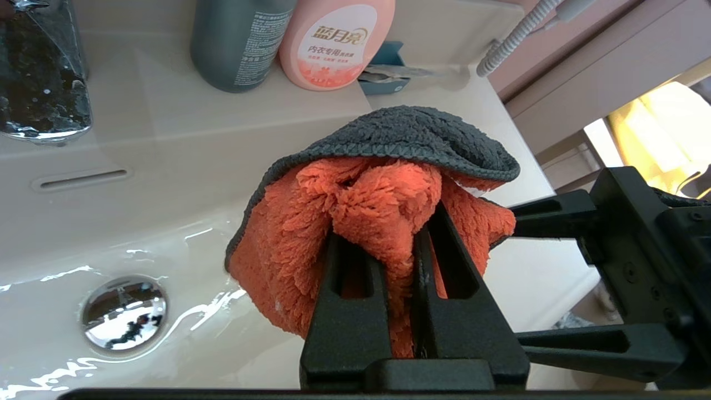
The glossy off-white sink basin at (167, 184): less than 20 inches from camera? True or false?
true
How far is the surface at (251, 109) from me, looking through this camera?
approx. 14.8 inches
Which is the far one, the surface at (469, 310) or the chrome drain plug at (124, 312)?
the chrome drain plug at (124, 312)
